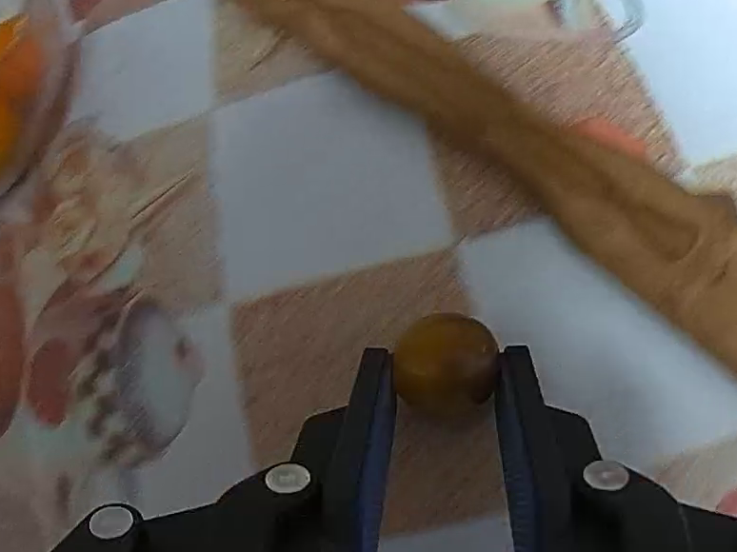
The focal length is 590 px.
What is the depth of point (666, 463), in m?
0.117
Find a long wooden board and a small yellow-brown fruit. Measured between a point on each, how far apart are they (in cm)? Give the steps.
Long wooden board: at (457, 113), depth: about 14.8 cm
Small yellow-brown fruit: at (445, 363), depth: about 10.9 cm
Gap across the image: about 5.4 cm
Depth gap = 14.8 - 10.9 = 3.9 cm
Total distance = sqrt(gap across the image^2 + depth gap^2) = sqrt(5.4^2 + 3.9^2) = 6.7 cm
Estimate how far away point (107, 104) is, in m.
0.182
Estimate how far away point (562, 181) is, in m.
0.136
